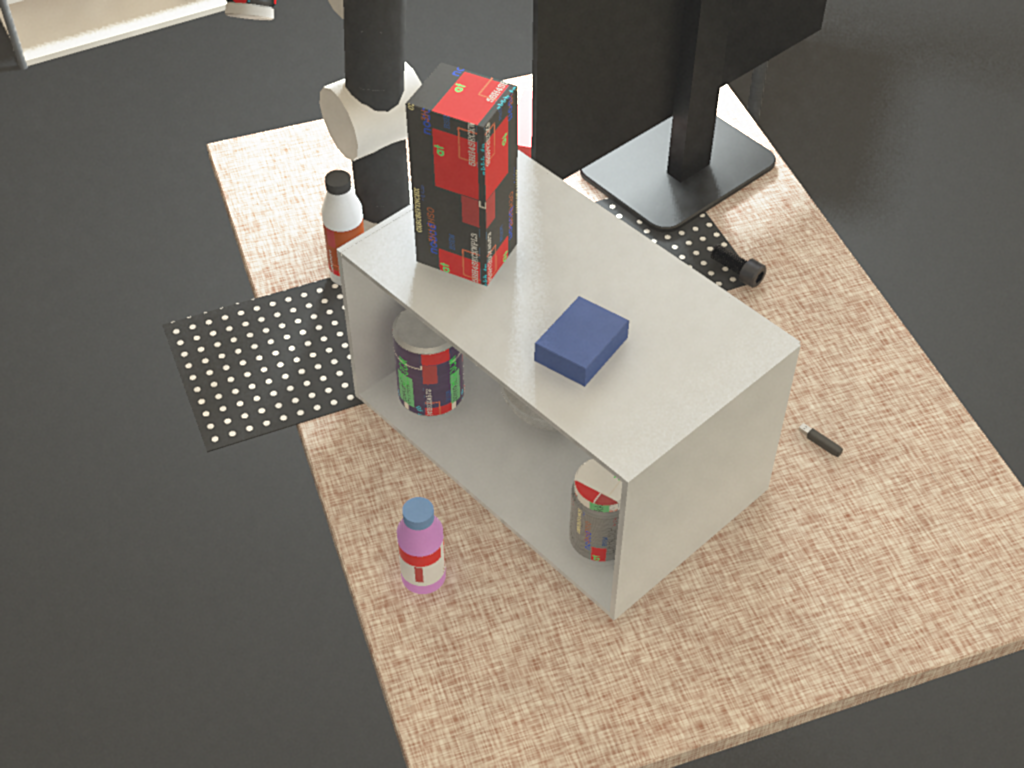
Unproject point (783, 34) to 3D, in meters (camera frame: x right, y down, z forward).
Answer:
(0.349, -0.450, 1.817)

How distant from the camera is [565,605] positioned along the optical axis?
1.406 metres

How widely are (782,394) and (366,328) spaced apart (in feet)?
1.472

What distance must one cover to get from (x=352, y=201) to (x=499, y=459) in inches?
13.79

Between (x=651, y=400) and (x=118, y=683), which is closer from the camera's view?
(x=651, y=400)

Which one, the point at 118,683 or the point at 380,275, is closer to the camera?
the point at 380,275

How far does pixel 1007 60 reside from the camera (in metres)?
3.107

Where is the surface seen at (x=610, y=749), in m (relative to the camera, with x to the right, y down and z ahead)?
(0.091, 0.337, 1.304)

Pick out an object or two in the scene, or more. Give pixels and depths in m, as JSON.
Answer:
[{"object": "bottle", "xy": [339, 217], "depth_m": 1.617}]

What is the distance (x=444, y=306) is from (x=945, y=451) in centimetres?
58.2

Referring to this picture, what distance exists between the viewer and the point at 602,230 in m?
1.433

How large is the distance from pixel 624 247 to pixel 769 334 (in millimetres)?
177

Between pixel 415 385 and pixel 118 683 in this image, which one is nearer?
pixel 415 385

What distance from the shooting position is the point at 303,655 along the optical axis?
2.128 metres

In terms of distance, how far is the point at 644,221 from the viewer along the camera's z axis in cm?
176.5

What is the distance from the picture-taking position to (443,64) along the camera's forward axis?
4.240 feet

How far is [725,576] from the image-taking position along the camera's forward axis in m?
1.428

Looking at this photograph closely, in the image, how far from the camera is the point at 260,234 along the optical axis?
176.1 centimetres
